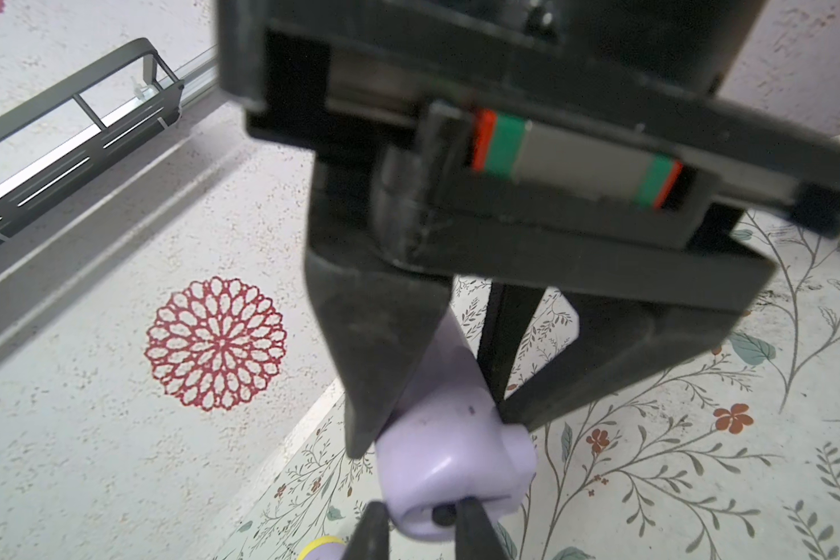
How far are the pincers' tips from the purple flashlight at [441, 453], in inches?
0.8
